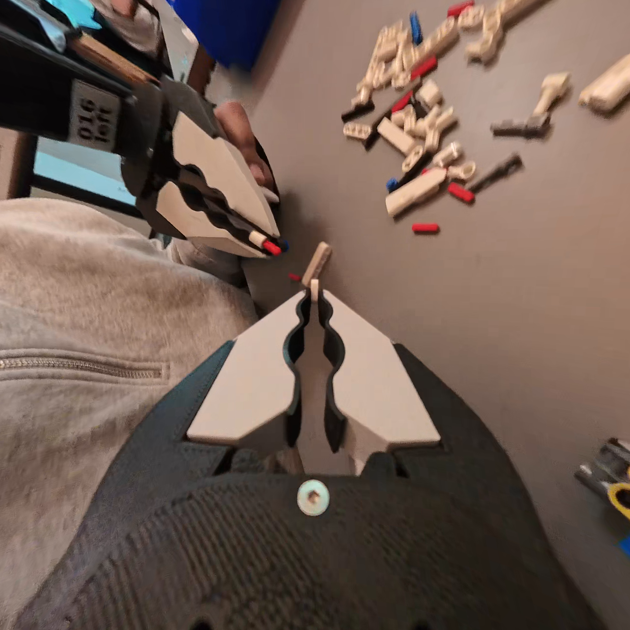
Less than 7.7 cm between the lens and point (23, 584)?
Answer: no
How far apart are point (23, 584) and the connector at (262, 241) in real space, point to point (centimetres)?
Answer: roughly 20.9 cm
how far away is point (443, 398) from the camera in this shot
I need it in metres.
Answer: roughly 0.074 m
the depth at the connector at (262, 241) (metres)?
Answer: roughly 0.141 m
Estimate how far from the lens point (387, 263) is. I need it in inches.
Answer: roughly 7.0 in
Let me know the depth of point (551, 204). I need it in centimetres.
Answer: roughly 11.9 cm
